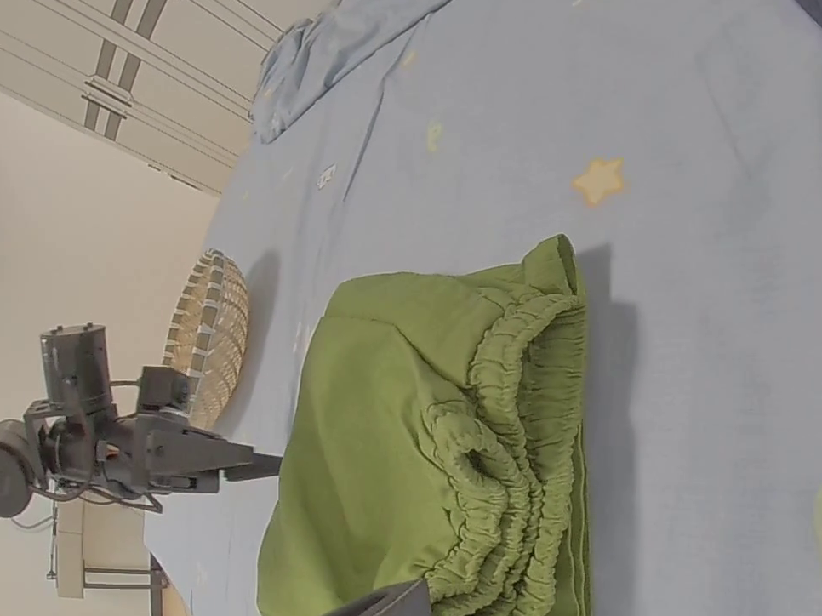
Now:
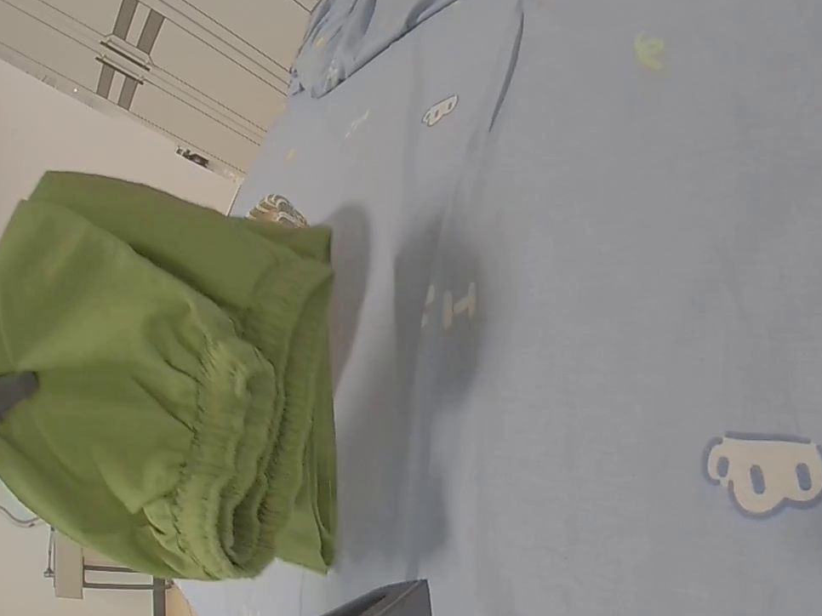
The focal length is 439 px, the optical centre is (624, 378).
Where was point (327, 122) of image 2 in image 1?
[268, 172]
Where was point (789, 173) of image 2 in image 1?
[467, 238]
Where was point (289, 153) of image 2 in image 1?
[243, 195]
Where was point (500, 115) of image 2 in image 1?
[352, 188]
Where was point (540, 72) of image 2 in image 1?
[378, 151]
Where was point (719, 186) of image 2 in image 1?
[432, 251]
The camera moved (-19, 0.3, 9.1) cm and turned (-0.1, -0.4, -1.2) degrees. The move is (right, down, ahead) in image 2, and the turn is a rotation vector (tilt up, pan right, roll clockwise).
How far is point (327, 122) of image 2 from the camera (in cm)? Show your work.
In image 1: (268, 172)
Lens distortion: too large to triangulate
Estimated depth ≈ 57.6 cm
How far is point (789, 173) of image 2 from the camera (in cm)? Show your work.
In image 1: (467, 238)
Lens distortion: too large to triangulate
Estimated depth ≈ 20.3 cm
